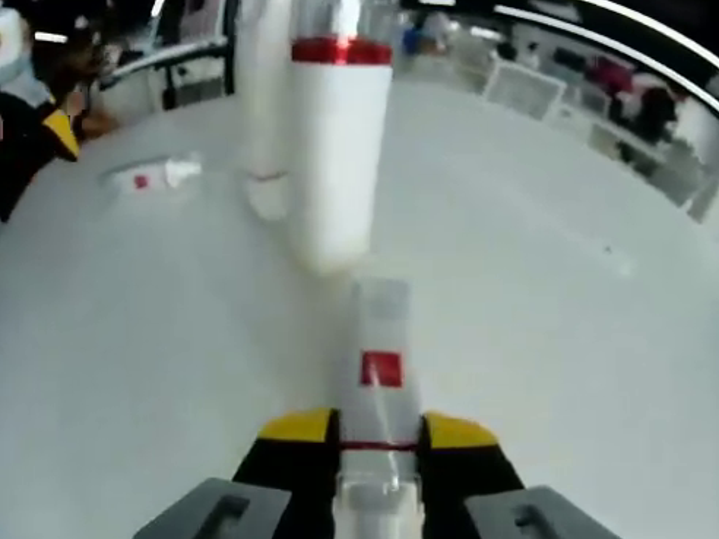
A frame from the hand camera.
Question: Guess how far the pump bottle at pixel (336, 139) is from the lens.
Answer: Close to 0.125 m.

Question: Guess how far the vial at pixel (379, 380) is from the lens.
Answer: Close to 0.103 m.

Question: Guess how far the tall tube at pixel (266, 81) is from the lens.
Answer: Close to 0.160 m.

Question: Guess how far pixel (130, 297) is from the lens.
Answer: Close to 0.159 m.

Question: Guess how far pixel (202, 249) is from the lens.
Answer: Close to 0.196 m.

